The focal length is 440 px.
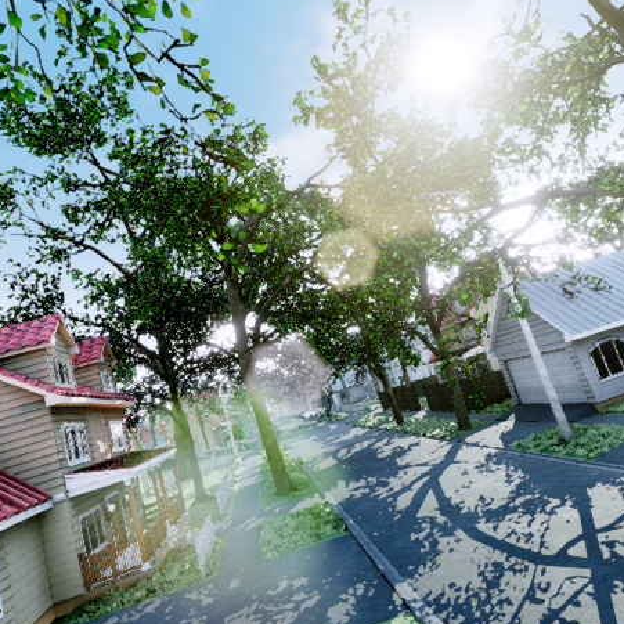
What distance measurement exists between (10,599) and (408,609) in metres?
10.2

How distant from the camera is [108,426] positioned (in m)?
19.5

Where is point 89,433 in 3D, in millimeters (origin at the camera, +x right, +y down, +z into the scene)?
(-8493, 4645, 17132)

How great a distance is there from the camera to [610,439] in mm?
13937

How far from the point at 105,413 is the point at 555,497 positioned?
17.4 metres

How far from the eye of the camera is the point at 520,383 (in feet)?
75.3

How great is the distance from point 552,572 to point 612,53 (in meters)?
11.5

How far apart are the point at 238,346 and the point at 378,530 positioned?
11674 millimetres

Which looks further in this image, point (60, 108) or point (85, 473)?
point (60, 108)

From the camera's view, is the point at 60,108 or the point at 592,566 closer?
the point at 592,566

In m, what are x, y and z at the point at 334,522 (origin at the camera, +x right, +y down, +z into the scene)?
(0.76, 7.04, 14.87)

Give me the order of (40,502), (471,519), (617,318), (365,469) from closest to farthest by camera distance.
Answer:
(471,519) < (40,502) < (617,318) < (365,469)

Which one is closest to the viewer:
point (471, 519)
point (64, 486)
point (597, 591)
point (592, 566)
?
point (597, 591)

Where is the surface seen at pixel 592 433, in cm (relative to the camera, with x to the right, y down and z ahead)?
(978, 423, 1521)

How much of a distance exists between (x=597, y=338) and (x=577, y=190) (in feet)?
38.6

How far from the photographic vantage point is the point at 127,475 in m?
14.4

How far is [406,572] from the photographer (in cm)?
974

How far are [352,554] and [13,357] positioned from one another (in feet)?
41.3

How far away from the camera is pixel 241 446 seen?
197 feet

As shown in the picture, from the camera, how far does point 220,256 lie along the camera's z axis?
483 cm

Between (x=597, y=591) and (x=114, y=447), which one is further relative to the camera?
(x=114, y=447)

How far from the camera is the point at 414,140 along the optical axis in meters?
15.8

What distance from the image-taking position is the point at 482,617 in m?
7.26
